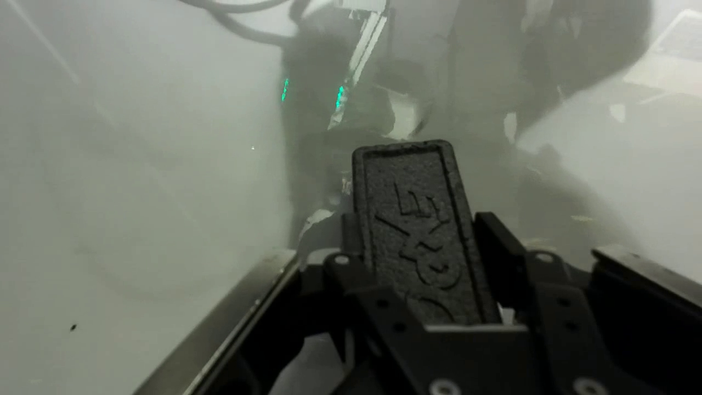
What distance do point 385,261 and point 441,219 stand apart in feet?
0.099

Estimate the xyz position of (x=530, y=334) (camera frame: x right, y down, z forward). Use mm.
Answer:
(42, 32, 94)

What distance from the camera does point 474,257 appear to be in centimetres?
15.0

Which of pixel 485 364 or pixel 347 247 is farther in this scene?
pixel 347 247

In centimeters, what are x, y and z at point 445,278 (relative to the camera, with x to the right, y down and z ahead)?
(3.4, 2.9, 14.7)

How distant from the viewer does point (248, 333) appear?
0.298 ft

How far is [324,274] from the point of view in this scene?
0.122m

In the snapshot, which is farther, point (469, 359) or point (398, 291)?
point (398, 291)

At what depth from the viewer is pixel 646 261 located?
0.119 metres

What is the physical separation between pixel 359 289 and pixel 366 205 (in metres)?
0.070

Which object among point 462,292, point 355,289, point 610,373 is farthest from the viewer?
point 462,292

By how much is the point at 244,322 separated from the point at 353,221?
0.067 metres

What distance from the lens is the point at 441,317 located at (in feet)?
0.457

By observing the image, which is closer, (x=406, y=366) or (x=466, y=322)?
(x=406, y=366)

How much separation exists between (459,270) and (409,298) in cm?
2.2

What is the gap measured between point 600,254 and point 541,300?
4.1 centimetres

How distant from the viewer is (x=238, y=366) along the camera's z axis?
0.273 feet

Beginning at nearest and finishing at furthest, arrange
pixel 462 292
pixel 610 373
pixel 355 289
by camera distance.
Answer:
pixel 610 373, pixel 355 289, pixel 462 292

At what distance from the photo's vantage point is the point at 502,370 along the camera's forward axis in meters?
0.083

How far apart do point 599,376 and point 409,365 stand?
33mm

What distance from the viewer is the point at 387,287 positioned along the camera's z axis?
102 mm

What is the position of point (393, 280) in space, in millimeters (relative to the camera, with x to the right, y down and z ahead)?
(15, 30, 147)

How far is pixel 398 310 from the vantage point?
0.092 m
